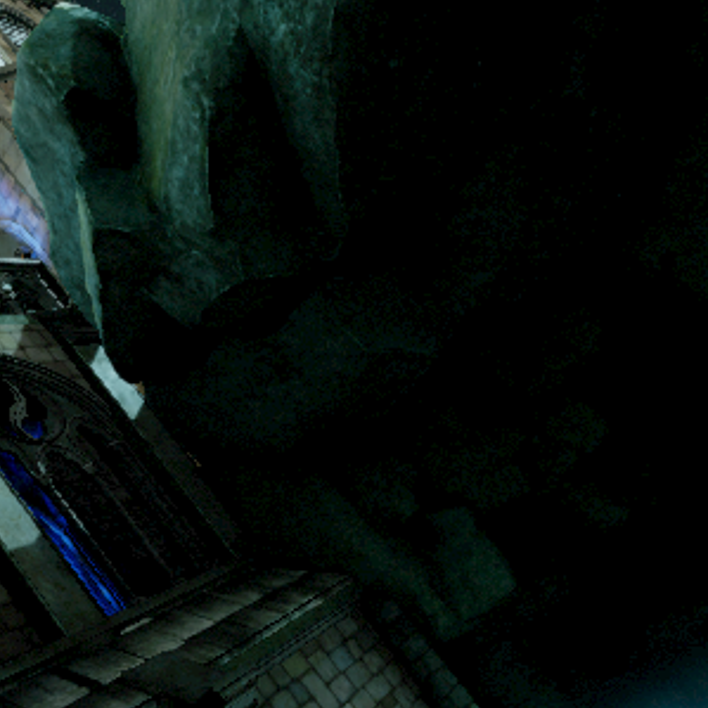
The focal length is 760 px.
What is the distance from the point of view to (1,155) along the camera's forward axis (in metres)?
18.7

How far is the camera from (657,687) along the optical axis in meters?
15.7

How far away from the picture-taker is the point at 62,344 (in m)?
12.6

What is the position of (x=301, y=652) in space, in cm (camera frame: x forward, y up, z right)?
(963, -406, -72)

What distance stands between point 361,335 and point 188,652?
4222mm

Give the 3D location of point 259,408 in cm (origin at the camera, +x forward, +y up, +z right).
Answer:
(1038, -84, -130)

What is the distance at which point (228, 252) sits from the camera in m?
8.00

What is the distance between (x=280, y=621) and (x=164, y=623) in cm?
149

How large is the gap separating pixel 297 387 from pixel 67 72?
156 inches

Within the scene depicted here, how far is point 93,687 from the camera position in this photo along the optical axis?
758cm

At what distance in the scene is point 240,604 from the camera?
9.85 metres

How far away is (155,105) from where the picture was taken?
322 inches

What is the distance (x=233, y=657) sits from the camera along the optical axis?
859cm

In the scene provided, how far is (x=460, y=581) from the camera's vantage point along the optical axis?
11.2m

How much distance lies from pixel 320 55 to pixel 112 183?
3.09 metres

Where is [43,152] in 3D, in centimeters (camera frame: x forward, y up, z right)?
(926, 212, -350)
